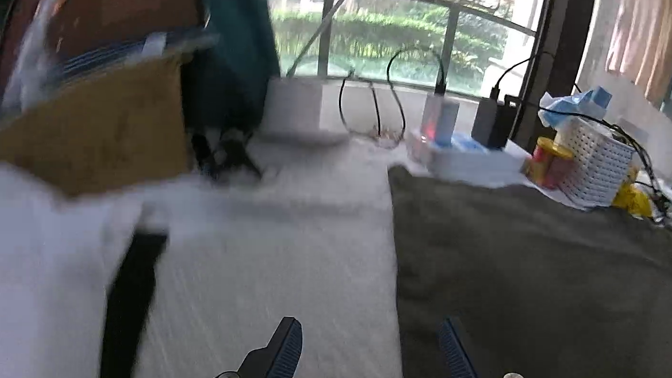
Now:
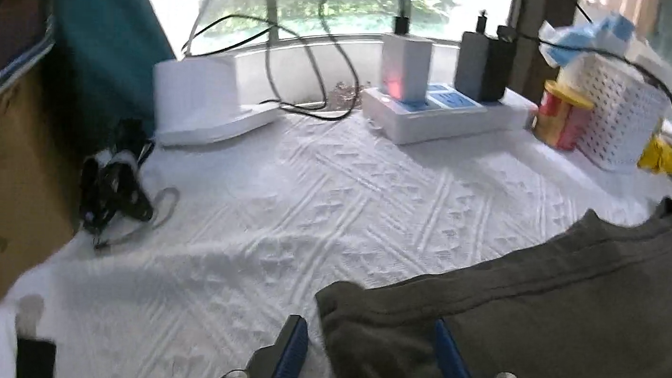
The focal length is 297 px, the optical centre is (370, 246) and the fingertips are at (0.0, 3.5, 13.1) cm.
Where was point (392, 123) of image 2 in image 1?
[426, 155]
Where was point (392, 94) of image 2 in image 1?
[428, 135]
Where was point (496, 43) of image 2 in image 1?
[502, 108]
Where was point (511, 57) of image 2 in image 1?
[513, 119]
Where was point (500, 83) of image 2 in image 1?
[504, 137]
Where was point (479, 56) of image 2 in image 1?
[490, 116]
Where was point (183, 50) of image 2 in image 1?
[288, 72]
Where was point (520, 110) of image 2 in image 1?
[518, 157]
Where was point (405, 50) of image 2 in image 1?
[441, 107]
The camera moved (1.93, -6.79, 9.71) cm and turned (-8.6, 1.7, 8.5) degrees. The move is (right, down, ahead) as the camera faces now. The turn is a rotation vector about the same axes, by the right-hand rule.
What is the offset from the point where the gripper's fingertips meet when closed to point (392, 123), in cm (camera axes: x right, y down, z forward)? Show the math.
In image 1: (426, 155)
Lens distortion: small
With the camera's turn undone = (426, 155) rotated by (8.6, -1.7, -8.5) degrees = (402, 97)
Parallax in y = 97 - 123 = -26 px
Pixels from centre = 97 - 246 = -149 px
Depth = (focal length * move down - pixels from centre * move ahead) / parallax = (297 * (-6.79) - (-149) * 9.71) / (-26) = (-2016.63 - (-1446.79)) / (-26) = -569.84 / (-26) = 21.9 cm
Right of the camera: about 1.7 cm
Down from the camera: about -9.6 cm
From the fingertips = (right, down, depth) - fingertips = (1.7, -9.6, 21.9) - (0.0, 3.5, 13.1) = (1.7, -13.1, 8.8) cm
Between the fingers? no
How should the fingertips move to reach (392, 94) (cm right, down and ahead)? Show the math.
In image 1: (428, 135)
Lens distortion: too large to triangulate
Depth: about 22.4 cm
Right of the camera: about 1.8 cm
Down from the camera: about -12.7 cm
From the fingertips = (right, down, depth) - fingertips = (1.8, -12.7, 22.4) - (0.0, 3.5, 13.1) = (1.8, -16.2, 9.3) cm
Between the fingers? no
